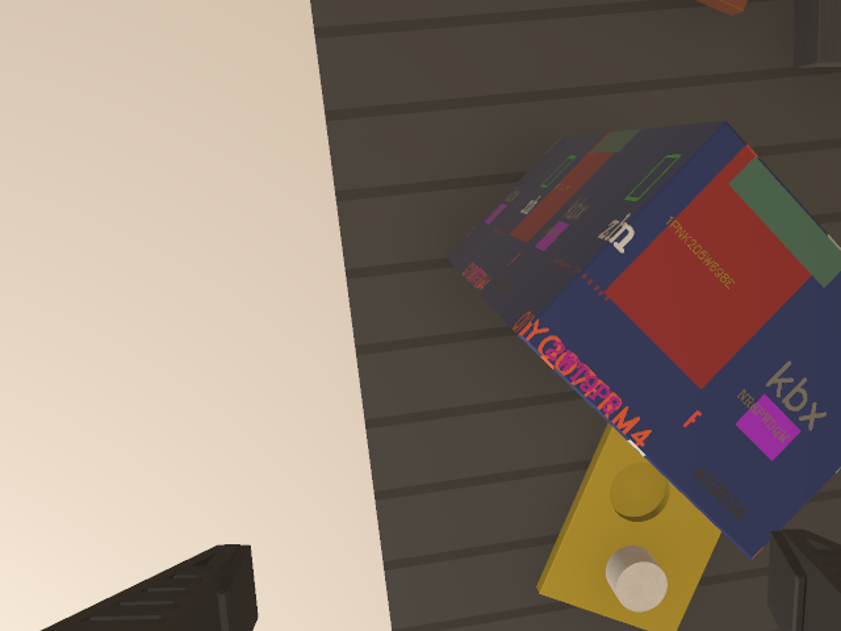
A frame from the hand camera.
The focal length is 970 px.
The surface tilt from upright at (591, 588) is 90°.
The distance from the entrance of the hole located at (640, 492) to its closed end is 0.007m.
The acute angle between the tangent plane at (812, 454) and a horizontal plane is 0°.
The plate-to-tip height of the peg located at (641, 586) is 0.021m.
